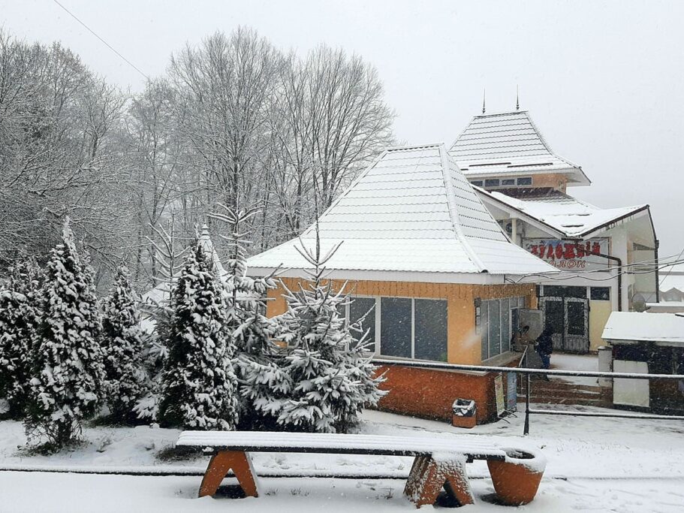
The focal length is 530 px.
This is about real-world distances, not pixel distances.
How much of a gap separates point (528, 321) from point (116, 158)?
44.0 ft

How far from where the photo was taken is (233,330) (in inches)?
277

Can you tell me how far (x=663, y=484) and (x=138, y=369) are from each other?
612 cm

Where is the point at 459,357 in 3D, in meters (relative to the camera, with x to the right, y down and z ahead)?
(2.24, 1.93, 10.07)

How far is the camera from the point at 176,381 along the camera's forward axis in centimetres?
599

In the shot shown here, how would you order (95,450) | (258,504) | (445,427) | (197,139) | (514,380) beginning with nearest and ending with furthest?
1. (258,504)
2. (95,450)
3. (445,427)
4. (514,380)
5. (197,139)

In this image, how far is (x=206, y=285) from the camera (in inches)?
248

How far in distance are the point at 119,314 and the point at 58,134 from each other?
15.5 meters

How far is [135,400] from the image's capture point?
696 cm

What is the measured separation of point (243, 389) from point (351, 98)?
23.7 meters

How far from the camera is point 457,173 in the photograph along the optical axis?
13.9 metres

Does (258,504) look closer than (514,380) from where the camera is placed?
Yes

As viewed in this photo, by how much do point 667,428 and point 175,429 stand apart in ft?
29.2

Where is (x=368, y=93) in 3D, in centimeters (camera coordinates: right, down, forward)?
(142, -876, 2844)

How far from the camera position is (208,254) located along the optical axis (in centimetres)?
655

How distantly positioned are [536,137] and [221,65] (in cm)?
1585

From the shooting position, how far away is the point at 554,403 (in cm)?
1163

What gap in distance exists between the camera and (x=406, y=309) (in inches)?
424

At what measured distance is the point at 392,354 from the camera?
10715 mm

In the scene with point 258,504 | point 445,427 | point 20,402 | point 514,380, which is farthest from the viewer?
point 514,380

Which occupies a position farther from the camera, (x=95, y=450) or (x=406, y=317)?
(x=406, y=317)

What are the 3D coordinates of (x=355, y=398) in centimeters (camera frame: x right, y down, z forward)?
(17, 177, 660)

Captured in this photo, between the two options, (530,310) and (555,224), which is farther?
(555,224)
